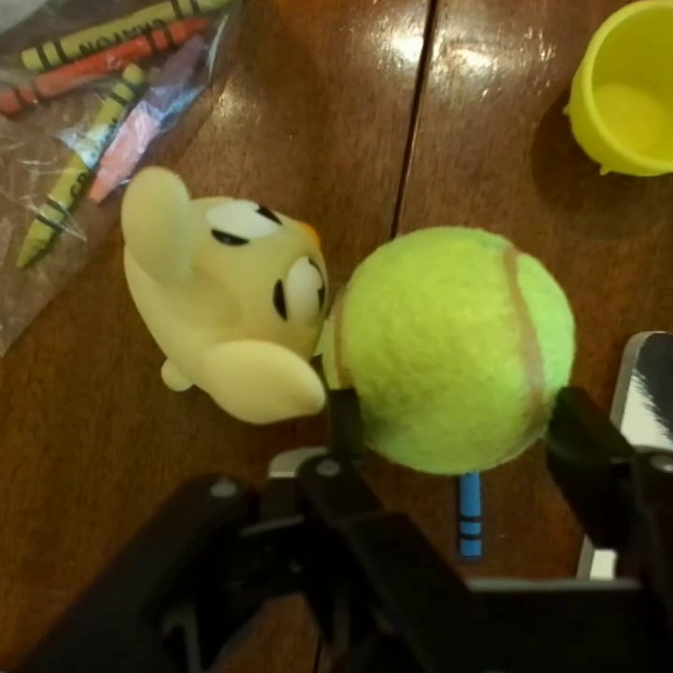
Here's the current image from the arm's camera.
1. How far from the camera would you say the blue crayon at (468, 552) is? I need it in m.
0.256 meters
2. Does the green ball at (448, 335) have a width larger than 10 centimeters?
nope
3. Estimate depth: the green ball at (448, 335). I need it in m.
0.146 meters
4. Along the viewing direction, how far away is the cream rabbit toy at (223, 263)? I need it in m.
0.162 meters
